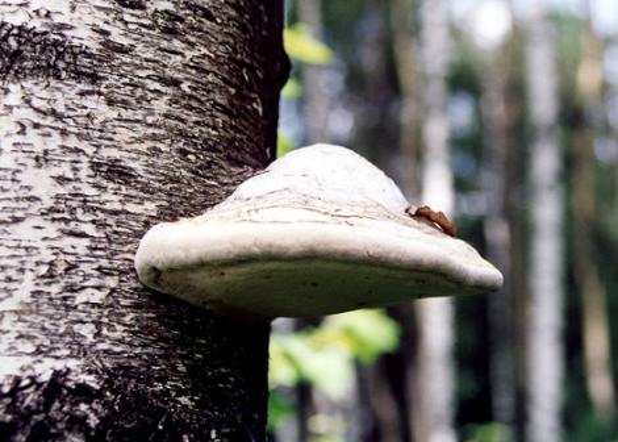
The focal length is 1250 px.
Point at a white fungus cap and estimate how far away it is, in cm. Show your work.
Pixel: (309, 245)
Edge pixels: (138, 250), (496, 269)
Apparent span = √((496 − 138)² + (269 − 250)²) = 359 px
Physical span ≈ 16.0 cm
Depth = focal length × physical span / apparent span = 1250 × 16.0 / 359 = 55.7 cm
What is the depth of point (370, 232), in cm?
54.2
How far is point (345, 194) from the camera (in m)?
0.571
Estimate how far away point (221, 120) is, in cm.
60.0
